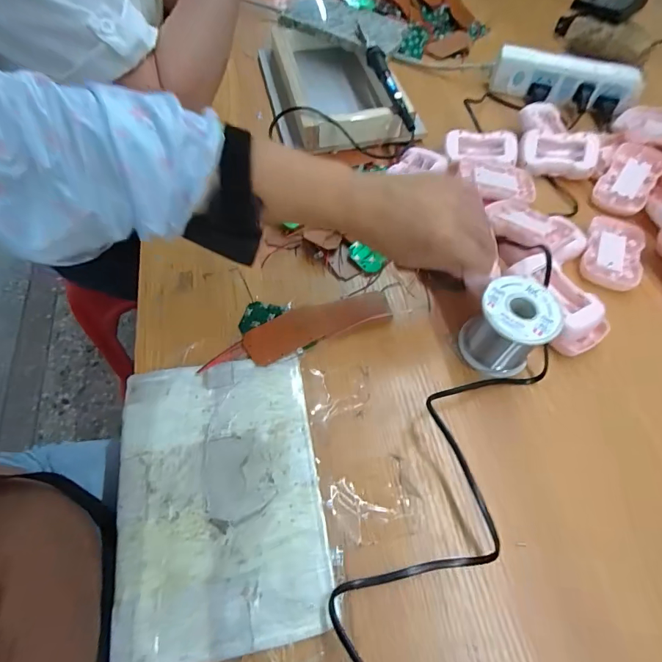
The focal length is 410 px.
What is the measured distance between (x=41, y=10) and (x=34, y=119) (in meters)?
0.22

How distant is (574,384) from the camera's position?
14.41 inches

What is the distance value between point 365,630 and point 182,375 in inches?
8.91

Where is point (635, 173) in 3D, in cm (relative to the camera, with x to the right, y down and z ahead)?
(35.0, -18.1, 47.7)

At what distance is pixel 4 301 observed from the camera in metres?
1.24

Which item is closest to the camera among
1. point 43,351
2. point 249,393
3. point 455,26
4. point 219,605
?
point 219,605

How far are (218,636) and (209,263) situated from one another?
0.30 m

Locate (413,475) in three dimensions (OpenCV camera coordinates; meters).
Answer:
(0.063, 0.110, 0.316)

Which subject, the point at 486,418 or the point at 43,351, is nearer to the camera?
the point at 486,418

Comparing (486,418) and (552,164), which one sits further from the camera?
(552,164)

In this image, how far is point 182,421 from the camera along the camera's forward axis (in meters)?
0.33

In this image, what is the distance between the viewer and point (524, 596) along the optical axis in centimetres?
28.7

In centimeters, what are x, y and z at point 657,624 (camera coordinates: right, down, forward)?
(23.7, 21.3, 30.1)

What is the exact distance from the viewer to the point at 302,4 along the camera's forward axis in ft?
1.96

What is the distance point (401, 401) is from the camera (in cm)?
34.8

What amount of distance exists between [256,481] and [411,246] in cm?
21.0

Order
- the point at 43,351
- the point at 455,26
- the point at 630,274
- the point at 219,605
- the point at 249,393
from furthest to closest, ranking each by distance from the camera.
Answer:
the point at 43,351, the point at 455,26, the point at 630,274, the point at 249,393, the point at 219,605

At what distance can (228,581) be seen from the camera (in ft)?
0.89

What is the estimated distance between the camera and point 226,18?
1.560 feet

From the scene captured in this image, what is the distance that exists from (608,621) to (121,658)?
12.77 inches

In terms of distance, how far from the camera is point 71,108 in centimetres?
24.0

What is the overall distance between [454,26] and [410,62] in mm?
144

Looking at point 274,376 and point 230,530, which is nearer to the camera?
point 230,530
